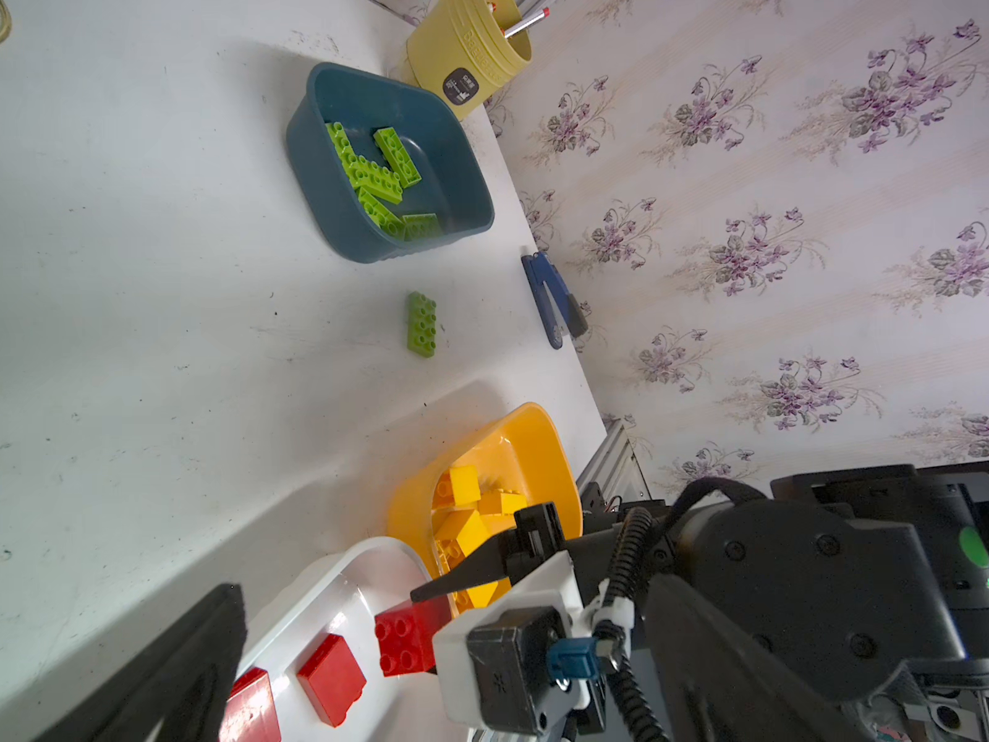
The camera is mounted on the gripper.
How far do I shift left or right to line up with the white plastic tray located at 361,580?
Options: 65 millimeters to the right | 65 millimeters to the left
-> 65 millimeters to the left
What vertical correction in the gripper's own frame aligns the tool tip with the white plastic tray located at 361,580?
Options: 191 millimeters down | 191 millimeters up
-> 191 millimeters down
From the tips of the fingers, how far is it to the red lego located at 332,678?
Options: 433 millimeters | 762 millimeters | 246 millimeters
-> 246 millimeters
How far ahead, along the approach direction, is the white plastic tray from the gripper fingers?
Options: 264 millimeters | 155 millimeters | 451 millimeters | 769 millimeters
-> 155 millimeters
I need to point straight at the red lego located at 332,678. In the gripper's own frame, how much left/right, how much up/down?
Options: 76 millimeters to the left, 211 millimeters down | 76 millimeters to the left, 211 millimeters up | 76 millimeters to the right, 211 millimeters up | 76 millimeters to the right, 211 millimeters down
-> 76 millimeters to the left, 211 millimeters down
